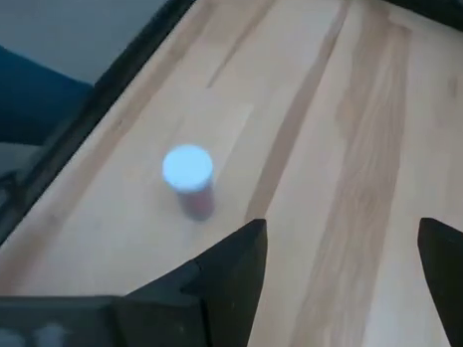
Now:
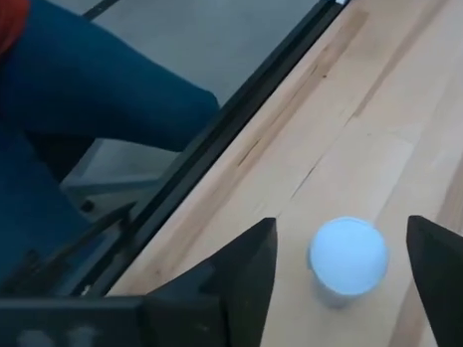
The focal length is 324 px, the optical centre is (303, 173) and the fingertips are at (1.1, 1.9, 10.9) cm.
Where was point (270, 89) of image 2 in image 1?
[137, 68]
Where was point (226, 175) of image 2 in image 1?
[104, 139]
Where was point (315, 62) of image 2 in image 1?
[173, 45]
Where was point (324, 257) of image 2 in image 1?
[173, 172]
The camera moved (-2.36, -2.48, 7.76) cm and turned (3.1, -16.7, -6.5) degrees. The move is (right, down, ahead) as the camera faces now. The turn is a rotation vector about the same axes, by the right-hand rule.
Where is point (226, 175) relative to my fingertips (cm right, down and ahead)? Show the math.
Match in image 1: (104, 139)
Lens distortion: small
With the camera's turn undone = (104, 139) rotated by (-3.1, 16.7, 6.5) degrees = (221, 145)
Disparity in y = 145 − 175 = -30 px
Pixels from centre = 145 − 173 = -28 px
Depth = (focal length × move down − pixels from centre × move ahead) ÷ disparity = (324 × (-2.48) − (-28) × 7.76) ÷ (-30) = (-803.52 − (-217.28)) ÷ (-30) = -586.24 ÷ (-30) = 19.5 cm
Right of the camera = (x − centre x) × depth ÷ focal length = (226 − 303) × 19.5 ÷ 324 = -4.6 cm
Down from the camera = (y − centre y) × depth ÷ focal length = (175 − 173) × 19.5 ÷ 324 = 0.1 cm
Offset = (right, down, depth) − fingertips = (-4.6, 0.1, 19.5) − (1.1, 1.9, 10.9) = (-5.7, -1.8, 8.6) cm
Between the fingers? no
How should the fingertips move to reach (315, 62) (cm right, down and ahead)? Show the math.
Match in image 1: (173, 45)
Lens distortion: small
With the camera's turn undone = (173, 45) rotated by (-3.1, 16.7, 6.5) degrees = (288, 65)
Disparity in x = 288 − 315 = -27 px
Pixels from centre = 288 − 303 = -15 px
Depth = (focal length × move right − pixels from centre × move ahead) ÷ disparity = (324 × (-2.36) − (-15) × 7.76) ÷ (-27) = (-764.64 − (-116.4)) ÷ (-27) = -648.24 ÷ (-27) = 24.0 cm
Right of the camera = (x − centre x) × depth ÷ focal length = (315 − 303) × 24.0 ÷ 324 = 0.9 cm
Down from the camera = (y − centre y) × depth ÷ focal length = (62 − 173) × 24.0 ÷ 324 = -8.2 cm
Offset = (right, down, depth) − fingertips = (0.9, -8.2, 24.0) − (1.1, 1.9, 10.9) = (-0.2, -10.1, 13.1) cm
Between the fingers? no
